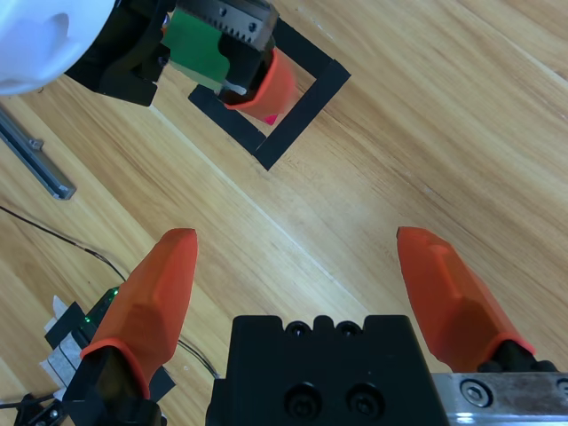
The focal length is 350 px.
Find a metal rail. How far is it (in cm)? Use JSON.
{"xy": [35, 154], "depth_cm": 33.7}
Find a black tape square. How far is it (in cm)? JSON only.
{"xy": [303, 111], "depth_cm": 28.7}
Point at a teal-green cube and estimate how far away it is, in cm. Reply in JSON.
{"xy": [198, 46], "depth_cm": 13.2}
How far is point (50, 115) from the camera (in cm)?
34.9
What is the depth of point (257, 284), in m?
0.299
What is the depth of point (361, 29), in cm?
27.4
